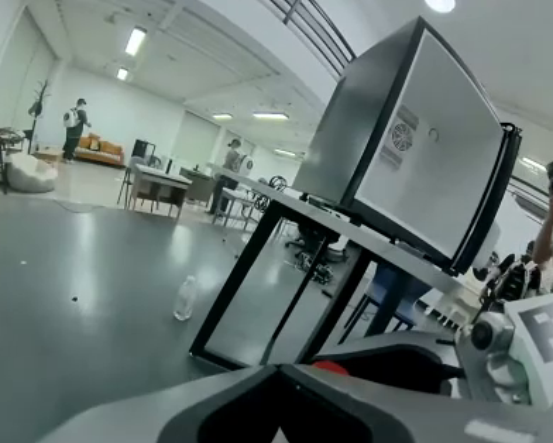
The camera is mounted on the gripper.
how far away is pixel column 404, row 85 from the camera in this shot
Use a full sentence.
The estimated depth of pixel column 404, row 85 from the camera is 0.352 meters.
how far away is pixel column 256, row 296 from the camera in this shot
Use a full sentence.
The estimated depth of pixel column 256, row 296 from the camera is 1.579 meters.
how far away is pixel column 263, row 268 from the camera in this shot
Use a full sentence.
The estimated depth of pixel column 263, row 268 from the camera is 2.196 meters.
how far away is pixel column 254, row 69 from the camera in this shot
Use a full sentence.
The estimated depth of pixel column 254, row 69 from the camera is 3.398 meters.
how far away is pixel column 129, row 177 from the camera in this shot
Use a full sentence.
The estimated depth of pixel column 129, row 177 from the camera is 2.943 meters.
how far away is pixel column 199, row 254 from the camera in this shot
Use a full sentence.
The estimated depth of pixel column 199, row 254 from the camera is 1.839 meters.
